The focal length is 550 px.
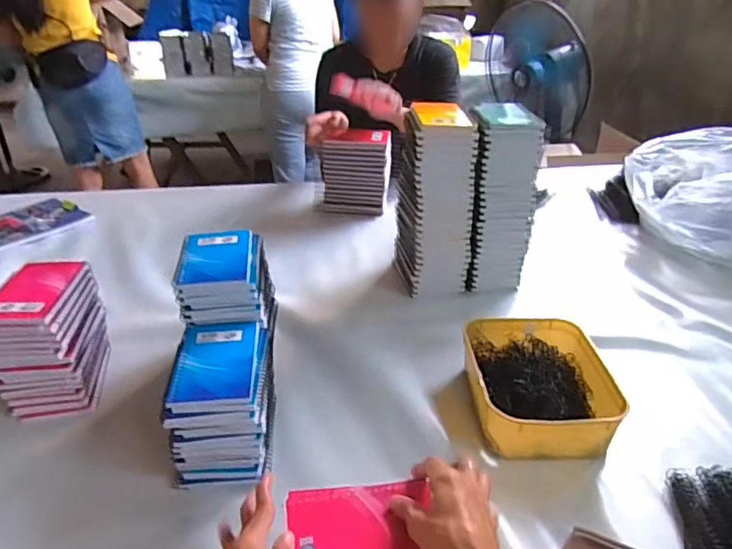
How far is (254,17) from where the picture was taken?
7.913 feet

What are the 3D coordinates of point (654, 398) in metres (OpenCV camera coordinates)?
(0.372, 0.160, 0.710)

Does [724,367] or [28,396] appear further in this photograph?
[724,367]

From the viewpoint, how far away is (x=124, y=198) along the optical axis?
1.298 metres

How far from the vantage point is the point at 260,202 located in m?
1.251

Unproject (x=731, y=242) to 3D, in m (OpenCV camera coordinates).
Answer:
(0.641, -0.057, 0.966)

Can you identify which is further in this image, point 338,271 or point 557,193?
point 557,193

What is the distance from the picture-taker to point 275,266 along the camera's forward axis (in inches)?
39.13

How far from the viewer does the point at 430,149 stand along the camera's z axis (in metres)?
0.808

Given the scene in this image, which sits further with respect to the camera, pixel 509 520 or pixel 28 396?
pixel 28 396

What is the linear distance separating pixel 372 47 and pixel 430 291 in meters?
0.835

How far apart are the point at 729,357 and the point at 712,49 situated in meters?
1.786

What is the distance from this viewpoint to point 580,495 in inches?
22.99

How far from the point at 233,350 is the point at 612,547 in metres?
0.426

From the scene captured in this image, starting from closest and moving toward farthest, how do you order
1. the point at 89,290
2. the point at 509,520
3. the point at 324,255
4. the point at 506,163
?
1. the point at 509,520
2. the point at 89,290
3. the point at 506,163
4. the point at 324,255

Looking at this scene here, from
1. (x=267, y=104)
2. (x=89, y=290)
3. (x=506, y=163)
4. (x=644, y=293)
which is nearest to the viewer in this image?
(x=89, y=290)

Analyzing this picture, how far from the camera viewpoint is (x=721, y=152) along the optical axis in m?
1.125

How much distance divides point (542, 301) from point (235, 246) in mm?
521

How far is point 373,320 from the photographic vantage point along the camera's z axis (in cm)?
85.5

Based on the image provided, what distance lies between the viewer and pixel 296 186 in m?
1.256

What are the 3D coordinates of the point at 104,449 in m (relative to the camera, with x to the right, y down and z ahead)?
(-0.313, 0.209, 0.652)

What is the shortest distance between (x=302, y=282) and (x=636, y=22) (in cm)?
231.5

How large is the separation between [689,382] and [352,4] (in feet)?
3.801
